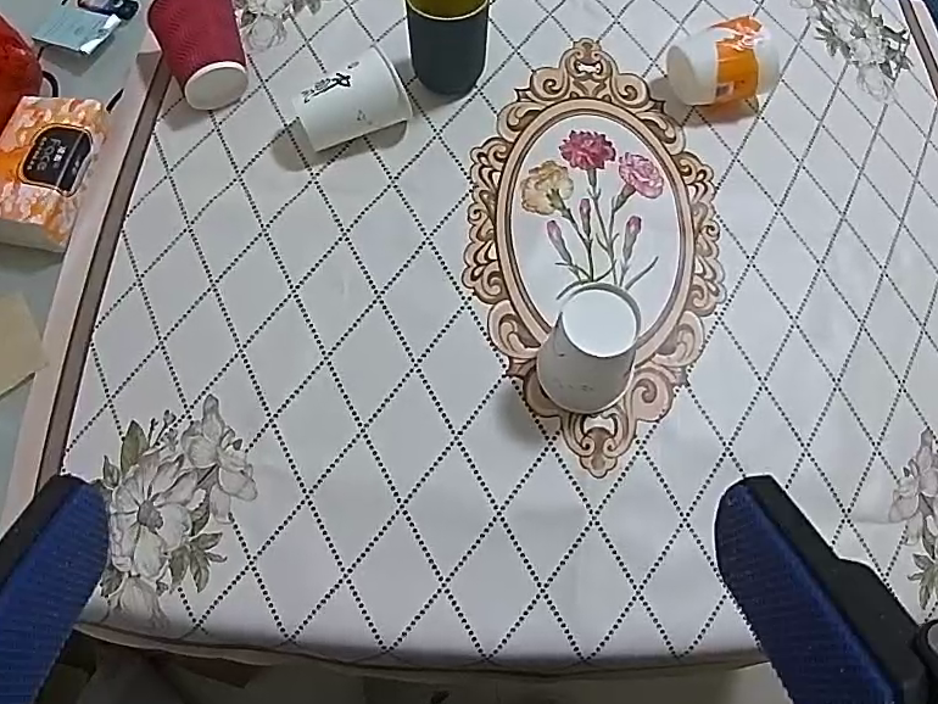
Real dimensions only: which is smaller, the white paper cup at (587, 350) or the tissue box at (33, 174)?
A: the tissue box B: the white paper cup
B
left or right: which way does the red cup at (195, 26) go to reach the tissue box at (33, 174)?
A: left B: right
A
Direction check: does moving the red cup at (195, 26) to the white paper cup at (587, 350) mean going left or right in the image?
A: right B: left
A
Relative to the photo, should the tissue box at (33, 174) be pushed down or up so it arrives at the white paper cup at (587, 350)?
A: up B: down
B
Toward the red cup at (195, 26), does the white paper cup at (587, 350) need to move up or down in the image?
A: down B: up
B
